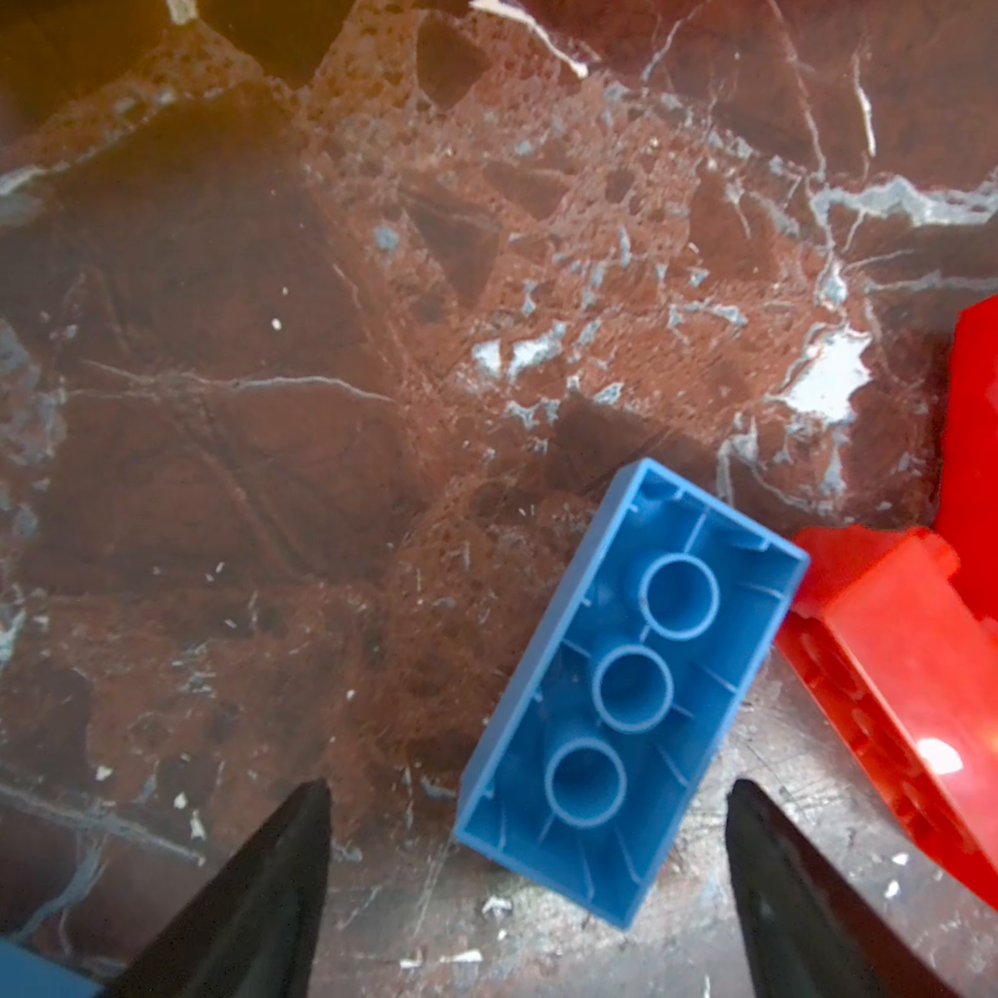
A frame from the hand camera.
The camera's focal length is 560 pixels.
jaw alignment to the hollow-side-up blue brick at (633,691) - right by 18 mm, up by 19 mm
jaw alignment to the tilted red brick at (944,735) - right by 63 mm, up by 19 mm
forward distance from the jaw tips along the gripper's pointing direction to the hollow-side-up blue brick at (633,691) - 7 mm
